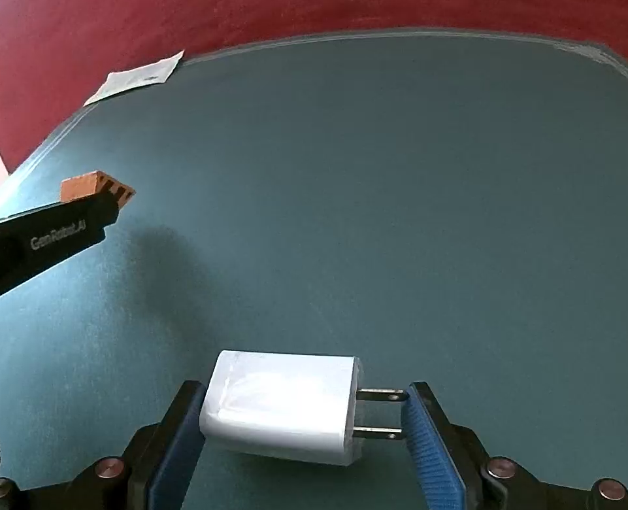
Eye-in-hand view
1. How far does pixel 22,150 lie from the point of view of this shot, in cm?
roughly 72.3 centimeters
2. For this photo, is the white charger plug @ 283,407 or the teal worktop @ 433,206 closer to the camera?
the white charger plug
3. distance from camera to pixel 166,2, in cm?
roughly 50.1 centimeters
4. How far from the camera would you say pixel 549,469 is, in cm?
roughly 10.6 centimeters
5. I'm trying to figure out if pixel 470,406 or pixel 497,110 is closer to the camera. Which?
pixel 470,406
6. How far back from the lens is pixel 543,247, in cm?
roughly 17.7 centimeters
